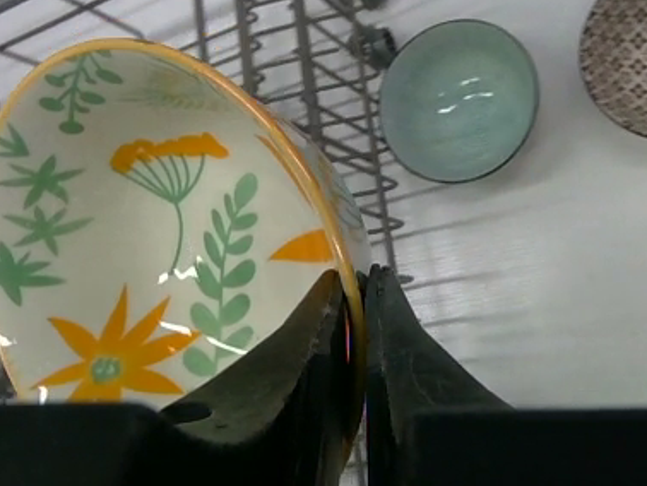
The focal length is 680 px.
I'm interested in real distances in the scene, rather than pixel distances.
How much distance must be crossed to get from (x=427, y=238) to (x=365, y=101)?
11.4 cm

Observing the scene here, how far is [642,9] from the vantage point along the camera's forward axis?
0.401m

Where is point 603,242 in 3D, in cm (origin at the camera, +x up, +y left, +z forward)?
(0.0, -18.7, 43.9)

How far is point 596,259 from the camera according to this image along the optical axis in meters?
0.440

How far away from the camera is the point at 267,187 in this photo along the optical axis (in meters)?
0.188

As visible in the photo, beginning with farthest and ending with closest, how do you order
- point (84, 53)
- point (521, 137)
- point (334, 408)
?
point (521, 137) > point (84, 53) > point (334, 408)

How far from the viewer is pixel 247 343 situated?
0.671 feet

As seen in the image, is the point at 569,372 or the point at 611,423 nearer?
the point at 611,423

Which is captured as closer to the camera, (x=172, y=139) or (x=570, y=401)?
(x=172, y=139)

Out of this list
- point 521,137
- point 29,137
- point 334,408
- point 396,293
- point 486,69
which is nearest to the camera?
point 334,408

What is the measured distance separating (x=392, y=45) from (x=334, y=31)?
0.174 feet

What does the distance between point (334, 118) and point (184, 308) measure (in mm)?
341

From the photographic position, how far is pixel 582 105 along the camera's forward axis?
1.475 feet

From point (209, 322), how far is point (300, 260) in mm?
39

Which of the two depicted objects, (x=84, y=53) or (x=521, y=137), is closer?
(x=84, y=53)

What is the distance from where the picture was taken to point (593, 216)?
0.443m

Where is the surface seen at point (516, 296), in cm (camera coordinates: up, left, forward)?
(-3.8, -13.4, 46.6)

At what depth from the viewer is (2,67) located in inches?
28.96

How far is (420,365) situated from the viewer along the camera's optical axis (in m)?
0.089

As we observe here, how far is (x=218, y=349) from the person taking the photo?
20.7 centimetres

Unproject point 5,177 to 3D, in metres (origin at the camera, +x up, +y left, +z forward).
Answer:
(0.018, 0.083, 0.183)

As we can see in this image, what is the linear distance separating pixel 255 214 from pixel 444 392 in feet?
0.398
